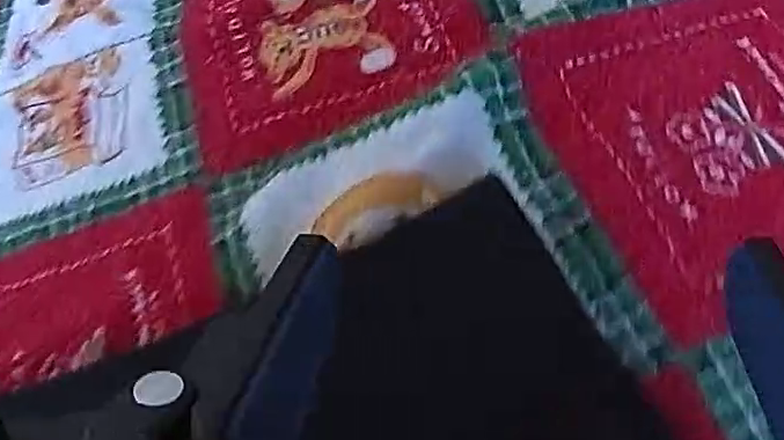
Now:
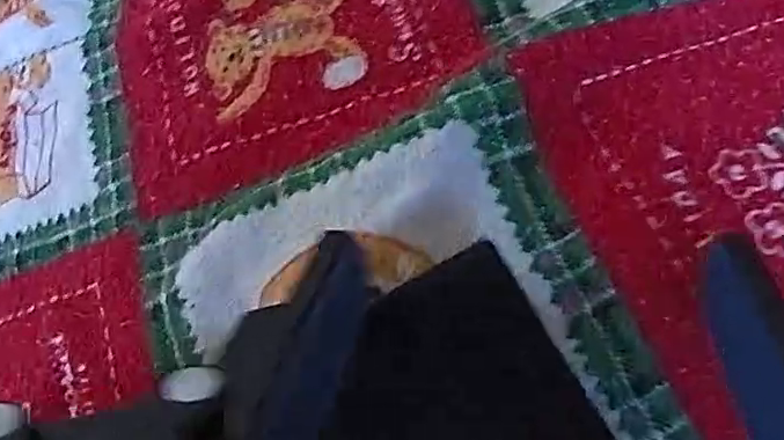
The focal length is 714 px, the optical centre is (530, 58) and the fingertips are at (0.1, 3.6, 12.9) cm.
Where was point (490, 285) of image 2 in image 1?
[494, 210]
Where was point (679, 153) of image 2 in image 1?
[641, 116]
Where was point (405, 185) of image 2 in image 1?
[431, 136]
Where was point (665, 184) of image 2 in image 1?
[630, 139]
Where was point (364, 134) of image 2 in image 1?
[396, 104]
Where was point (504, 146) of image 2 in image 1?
[505, 111]
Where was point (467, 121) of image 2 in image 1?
[477, 90]
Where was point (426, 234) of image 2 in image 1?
[447, 170]
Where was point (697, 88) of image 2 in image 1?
[656, 70]
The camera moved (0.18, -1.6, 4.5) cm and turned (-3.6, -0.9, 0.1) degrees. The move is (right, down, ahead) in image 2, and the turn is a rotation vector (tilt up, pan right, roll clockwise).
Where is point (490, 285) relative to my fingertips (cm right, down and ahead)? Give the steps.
Same point in image 1: (494, 210)
Lens distortion: small
With the camera's turn undone = (494, 210) rotated by (3.6, 0.9, -0.1) degrees = (506, 164)
Parallax in y = 164 − 285 = -121 px
Pixels from centre = 164 − 58 = 106 px
Depth = (focal length × move down − pixels from centre × move ahead) / parallax = (714 × (-1.6) − 106 × 4.5) / (-121) = (-1142.4 − 477) / (-121) = -1619.4 / (-121) = 13.4 cm
Right of the camera = (x − centre x) × depth / focal length = (490 − 530) × 13.4 / 714 = -0.8 cm
Down from the camera = (y − centre y) × depth / focal length = (285 − 58) × 13.4 / 714 = 4.3 cm
From the fingertips = (right, down, depth) − fingertips = (-0.8, 4.3, 13.4) − (0.1, 3.6, 12.9) = (-0.9, 0.7, 0.5) cm
Is that point where the fingertips would close? yes
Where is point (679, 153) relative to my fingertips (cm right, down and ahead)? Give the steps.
Same point in image 1: (641, 116)
Lens distortion: small
With the camera's turn undone = (641, 116) rotated by (3.6, 0.9, -0.1) degrees = (652, 71)
Parallax in y = 71 − 153 = -82 px
Pixels from centre = 71 − 58 = 13 px
Depth = (focal length × move down − pixels from centre × move ahead) / parallax = (714 × (-1.6) − 13 × 4.5) / (-82) = (-1142.4 − 58.5) / (-82) = -1200.9 / (-82) = 14.6 cm
Right of the camera = (x − centre x) × depth / focal length = (679 − 530) × 14.6 / 714 = 3.0 cm
Down from the camera = (y − centre y) × depth / focal length = (153 − 58) × 14.6 / 714 = 1.9 cm
From the fingertips = (right, down, depth) − fingertips = (3.0, 1.9, 14.6) − (0.1, 3.6, 12.9) = (2.9, -1.7, 1.7) cm
Is that point where the fingertips would close? no
